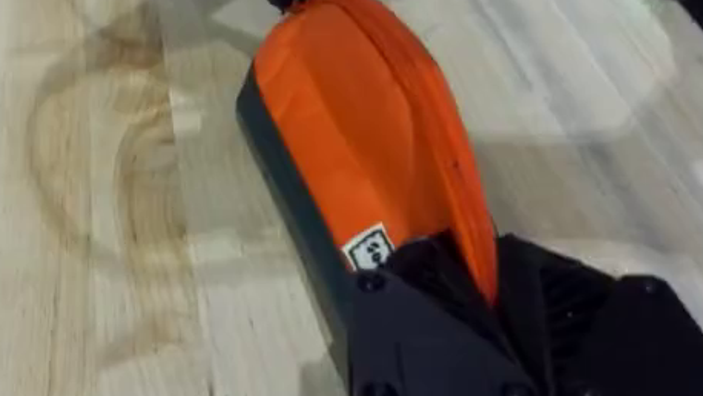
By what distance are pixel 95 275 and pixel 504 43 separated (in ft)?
0.967

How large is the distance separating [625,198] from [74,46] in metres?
0.343

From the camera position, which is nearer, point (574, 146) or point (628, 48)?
point (574, 146)

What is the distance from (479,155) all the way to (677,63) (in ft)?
0.582

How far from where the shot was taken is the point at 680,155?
1.129ft

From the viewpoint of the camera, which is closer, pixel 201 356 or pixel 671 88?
pixel 201 356

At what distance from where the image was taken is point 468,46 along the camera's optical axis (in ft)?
1.252

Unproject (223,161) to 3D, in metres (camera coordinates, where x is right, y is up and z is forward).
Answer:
(-0.071, 0.020, 0.308)

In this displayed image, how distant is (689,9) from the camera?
1.393ft

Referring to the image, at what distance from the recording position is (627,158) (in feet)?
1.112

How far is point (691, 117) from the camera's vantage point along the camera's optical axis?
364 millimetres

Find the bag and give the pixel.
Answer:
(361, 125)

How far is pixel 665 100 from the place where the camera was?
371mm

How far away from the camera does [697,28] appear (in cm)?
41.7

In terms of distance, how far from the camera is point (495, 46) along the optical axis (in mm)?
384

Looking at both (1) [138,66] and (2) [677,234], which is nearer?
(2) [677,234]

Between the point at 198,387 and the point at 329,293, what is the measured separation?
7.0cm

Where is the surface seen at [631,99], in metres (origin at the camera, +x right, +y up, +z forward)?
(0.182, 0.064, 0.368)
